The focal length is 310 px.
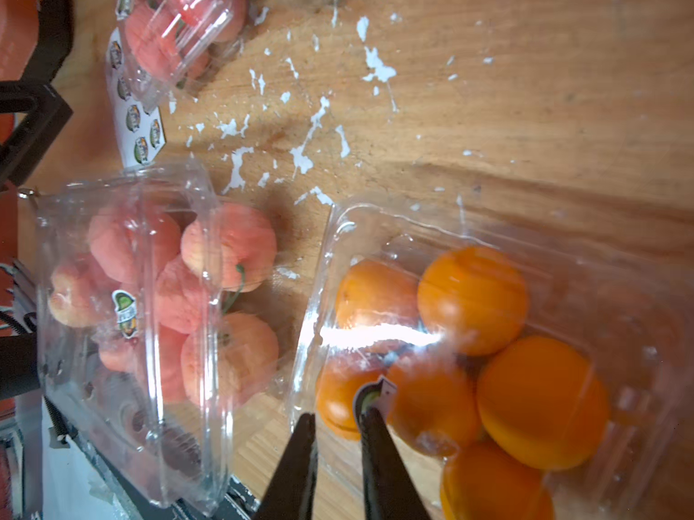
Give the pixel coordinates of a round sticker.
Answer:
[374,395]

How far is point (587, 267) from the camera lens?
0.330 ft

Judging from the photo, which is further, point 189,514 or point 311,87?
point 189,514

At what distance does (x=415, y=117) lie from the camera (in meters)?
0.13

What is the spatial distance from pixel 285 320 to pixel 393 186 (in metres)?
0.09

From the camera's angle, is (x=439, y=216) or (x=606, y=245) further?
(x=439, y=216)

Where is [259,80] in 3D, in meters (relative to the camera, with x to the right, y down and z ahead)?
(-0.052, -0.099, 0.178)

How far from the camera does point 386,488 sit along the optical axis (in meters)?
0.07

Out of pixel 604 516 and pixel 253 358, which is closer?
pixel 604 516

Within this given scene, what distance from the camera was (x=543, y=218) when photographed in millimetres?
106

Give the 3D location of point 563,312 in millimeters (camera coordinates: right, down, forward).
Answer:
(73, 17, 105)

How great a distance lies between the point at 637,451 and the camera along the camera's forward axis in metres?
0.10

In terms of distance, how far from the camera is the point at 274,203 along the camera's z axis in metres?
0.18

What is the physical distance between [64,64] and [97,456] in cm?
42.9

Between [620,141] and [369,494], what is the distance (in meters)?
0.12

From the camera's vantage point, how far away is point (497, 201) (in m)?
0.11

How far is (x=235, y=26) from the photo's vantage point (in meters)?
0.17

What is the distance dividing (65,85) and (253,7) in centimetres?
34.0
